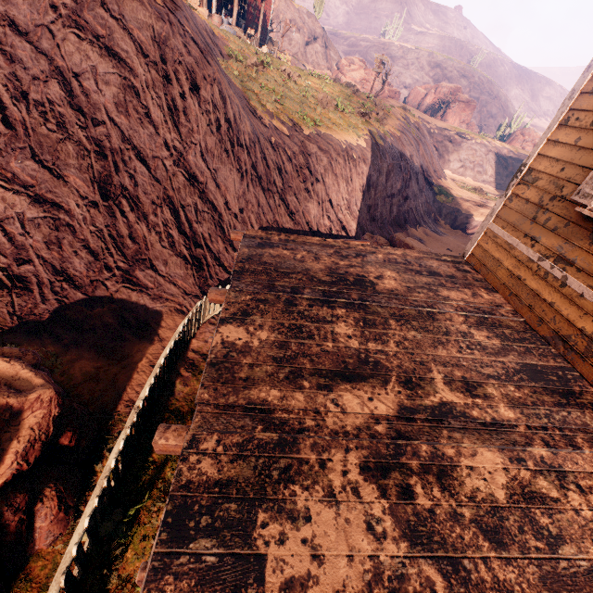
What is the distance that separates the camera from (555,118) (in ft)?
15.2

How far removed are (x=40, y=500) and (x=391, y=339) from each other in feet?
17.4

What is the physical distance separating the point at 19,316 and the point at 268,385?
24.1 ft

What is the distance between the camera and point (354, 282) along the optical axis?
459 centimetres

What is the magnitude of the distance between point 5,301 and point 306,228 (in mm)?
10279

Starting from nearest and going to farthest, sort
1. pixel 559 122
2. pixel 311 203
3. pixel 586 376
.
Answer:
pixel 586 376, pixel 559 122, pixel 311 203

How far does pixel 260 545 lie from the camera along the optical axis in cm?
183

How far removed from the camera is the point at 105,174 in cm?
808

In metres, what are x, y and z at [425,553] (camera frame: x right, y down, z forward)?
(0.84, 1.67, 1.93)

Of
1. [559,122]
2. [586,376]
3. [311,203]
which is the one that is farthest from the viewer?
[311,203]

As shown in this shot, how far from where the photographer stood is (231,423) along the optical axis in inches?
96.2

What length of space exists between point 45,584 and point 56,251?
6624 millimetres

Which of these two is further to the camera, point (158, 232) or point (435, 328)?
point (158, 232)

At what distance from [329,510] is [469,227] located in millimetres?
27426

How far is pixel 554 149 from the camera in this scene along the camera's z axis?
180 inches

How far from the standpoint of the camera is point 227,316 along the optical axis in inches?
138

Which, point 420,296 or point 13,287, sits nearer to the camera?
point 420,296

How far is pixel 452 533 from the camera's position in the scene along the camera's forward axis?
2047mm

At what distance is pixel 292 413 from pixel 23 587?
4.61 meters

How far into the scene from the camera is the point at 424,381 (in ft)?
10.3

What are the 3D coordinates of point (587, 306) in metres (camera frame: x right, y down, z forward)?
(3.64, 0.12, 3.70)

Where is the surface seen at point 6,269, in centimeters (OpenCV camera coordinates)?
(-675, -63, 689)
